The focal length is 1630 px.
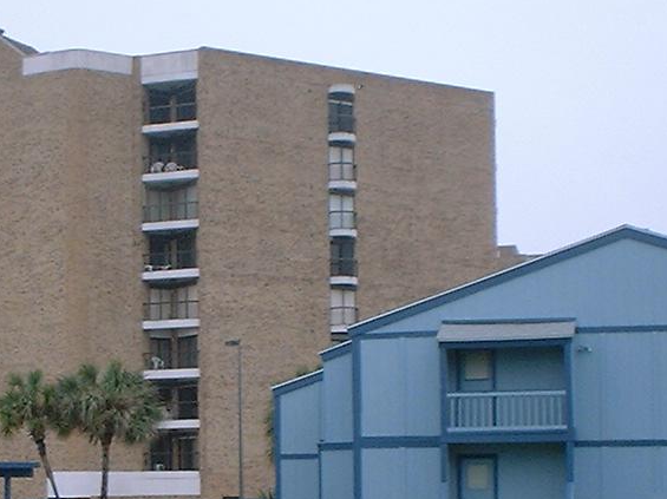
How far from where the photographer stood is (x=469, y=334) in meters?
41.9

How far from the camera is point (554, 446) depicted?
4227cm

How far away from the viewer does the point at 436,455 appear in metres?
43.1

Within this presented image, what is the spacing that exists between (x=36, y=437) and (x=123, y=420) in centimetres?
371

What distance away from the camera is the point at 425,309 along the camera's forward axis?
43.1 meters

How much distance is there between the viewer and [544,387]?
42.2 m

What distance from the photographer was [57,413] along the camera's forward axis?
6174cm

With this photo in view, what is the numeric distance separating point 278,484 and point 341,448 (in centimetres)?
616

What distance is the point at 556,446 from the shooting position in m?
42.2

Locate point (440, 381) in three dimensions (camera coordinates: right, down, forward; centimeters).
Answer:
(278, 343, 4238)

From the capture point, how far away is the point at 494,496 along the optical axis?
42909mm

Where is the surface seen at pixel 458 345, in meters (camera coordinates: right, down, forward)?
(3.19, 2.45, 41.88)

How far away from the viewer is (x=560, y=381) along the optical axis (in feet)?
138

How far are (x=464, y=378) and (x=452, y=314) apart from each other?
1.70 metres

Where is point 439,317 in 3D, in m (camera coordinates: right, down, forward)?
(2.78, 1.81, 43.07)
